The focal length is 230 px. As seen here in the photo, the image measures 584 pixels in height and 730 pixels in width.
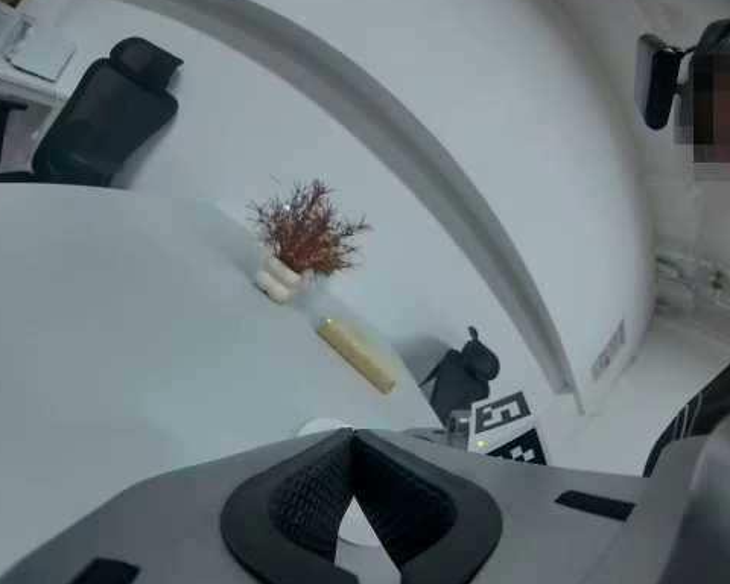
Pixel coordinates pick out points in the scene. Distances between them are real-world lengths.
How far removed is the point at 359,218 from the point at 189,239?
2.119ft

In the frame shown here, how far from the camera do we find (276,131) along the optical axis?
75.7 centimetres

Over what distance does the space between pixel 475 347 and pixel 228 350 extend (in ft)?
3.351

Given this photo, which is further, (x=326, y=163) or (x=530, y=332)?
(x=530, y=332)

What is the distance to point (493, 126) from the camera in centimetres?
77.9

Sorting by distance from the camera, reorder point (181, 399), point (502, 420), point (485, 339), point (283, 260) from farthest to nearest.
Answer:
point (485, 339) → point (283, 260) → point (502, 420) → point (181, 399)

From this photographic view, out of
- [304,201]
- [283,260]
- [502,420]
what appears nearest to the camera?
[502,420]

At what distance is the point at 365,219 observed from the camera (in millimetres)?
924

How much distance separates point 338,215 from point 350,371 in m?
0.648

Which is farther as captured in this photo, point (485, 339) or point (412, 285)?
point (485, 339)

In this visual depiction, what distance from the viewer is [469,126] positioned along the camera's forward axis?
2.498ft

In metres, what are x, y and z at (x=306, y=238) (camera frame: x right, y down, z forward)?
(-0.112, -0.106, 0.434)

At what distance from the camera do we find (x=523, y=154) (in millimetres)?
834

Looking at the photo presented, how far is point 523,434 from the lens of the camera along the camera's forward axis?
0.141 meters

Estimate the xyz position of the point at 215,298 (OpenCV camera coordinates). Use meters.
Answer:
(-0.228, 0.006, 0.310)

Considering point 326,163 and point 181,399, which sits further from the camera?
point 326,163

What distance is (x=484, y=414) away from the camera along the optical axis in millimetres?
190

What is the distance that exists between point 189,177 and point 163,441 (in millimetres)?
990

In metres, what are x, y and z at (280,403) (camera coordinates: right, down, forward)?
(-0.097, 0.129, 0.235)

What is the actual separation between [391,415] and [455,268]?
2.740 ft

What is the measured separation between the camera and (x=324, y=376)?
1.207 feet

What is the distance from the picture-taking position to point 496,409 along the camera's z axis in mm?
187

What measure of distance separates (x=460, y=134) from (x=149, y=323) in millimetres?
1030
